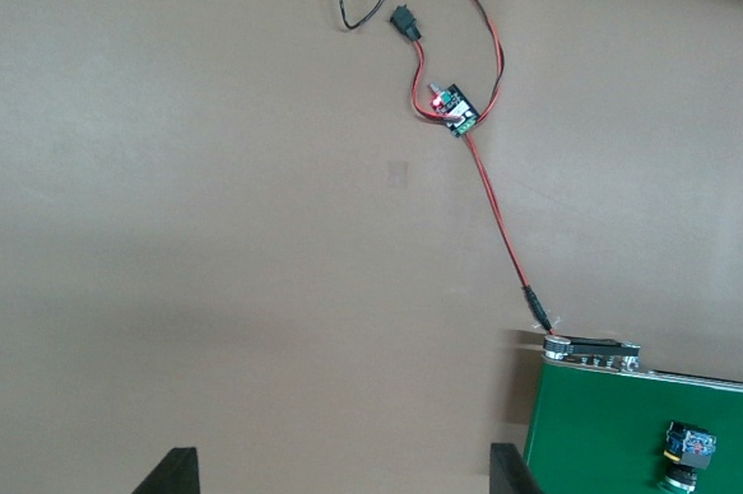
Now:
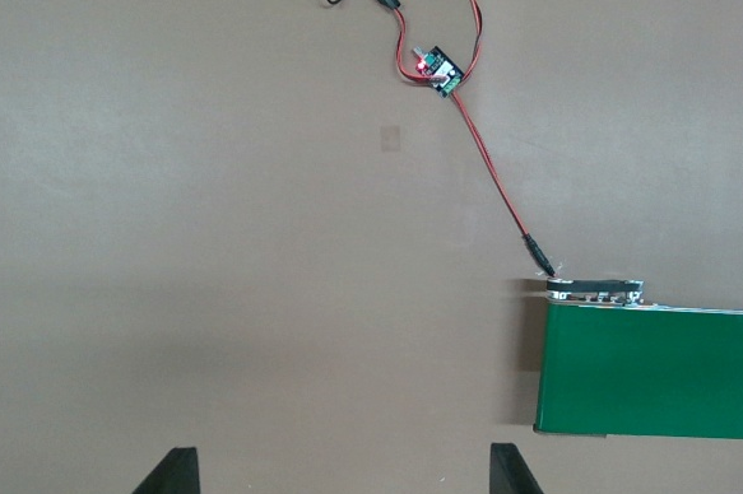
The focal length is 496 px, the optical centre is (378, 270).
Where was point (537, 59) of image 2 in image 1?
[555, 108]
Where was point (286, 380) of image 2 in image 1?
[264, 412]
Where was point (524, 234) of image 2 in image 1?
[524, 285]
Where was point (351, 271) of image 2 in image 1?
[343, 307]
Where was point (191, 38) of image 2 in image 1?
[198, 48]
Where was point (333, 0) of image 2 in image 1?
[351, 25]
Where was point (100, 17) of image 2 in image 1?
[101, 15]
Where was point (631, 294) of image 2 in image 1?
[627, 358]
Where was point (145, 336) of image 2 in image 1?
[120, 355]
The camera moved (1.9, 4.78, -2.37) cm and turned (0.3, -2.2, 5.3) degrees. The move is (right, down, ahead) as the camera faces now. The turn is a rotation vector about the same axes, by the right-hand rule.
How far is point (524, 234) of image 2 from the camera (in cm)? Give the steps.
Same point in image 1: (524, 285)
Lens distortion: small
Without the rotation = (524, 285) rotated by (-0.3, 2.2, -5.3) degrees = (546, 273)
Disparity in y = 273 - 234 = 39 px
Pixels from centre = 273 - 270 = 3 px
Depth = (focal length * move down - pixels from centre * move ahead) / disparity = (496 * 4.78 - 3 * (-2.37)) / 39 = (2370.88 - (-7.11)) / 39 = 2377.99 / 39 = 61.0 cm
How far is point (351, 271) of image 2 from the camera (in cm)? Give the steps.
Same point in image 1: (343, 307)
Lens distortion: small
Without the rotation = (343, 307) rotated by (-0.3, 2.2, -5.3) degrees = (366, 312)
Disparity in y = 312 - 271 = 41 px
Pixels from centre = 312 - 270 = 42 px
Depth = (focal length * move down - pixels from centre * move ahead) / disparity = (496 * 4.78 - 42 * (-2.37)) / 41 = (2370.88 - (-99.54)) / 41 = 2470.42 / 41 = 60.3 cm
